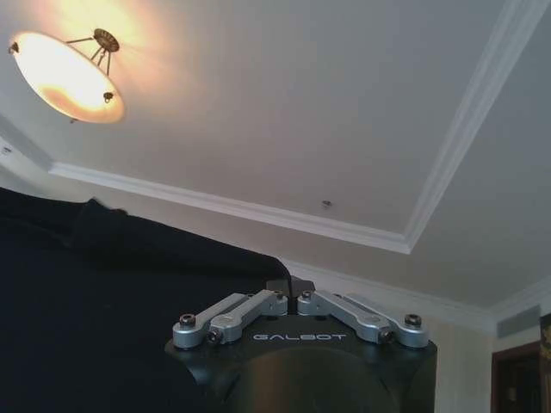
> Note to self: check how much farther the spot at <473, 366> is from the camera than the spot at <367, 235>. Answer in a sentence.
My estimate is 1.4 feet.
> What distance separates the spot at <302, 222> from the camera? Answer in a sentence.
I'd estimate 8.1 feet.
